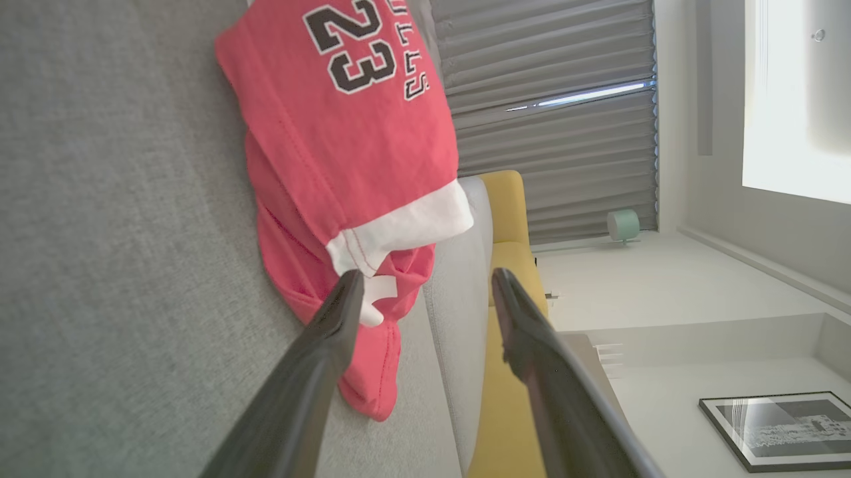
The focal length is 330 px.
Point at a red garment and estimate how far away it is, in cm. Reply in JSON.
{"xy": [326, 62], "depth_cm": 13.6}
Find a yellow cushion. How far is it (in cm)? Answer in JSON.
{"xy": [512, 257], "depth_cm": 242.1}
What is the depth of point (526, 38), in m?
3.11
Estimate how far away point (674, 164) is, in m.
3.13
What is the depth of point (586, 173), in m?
3.37
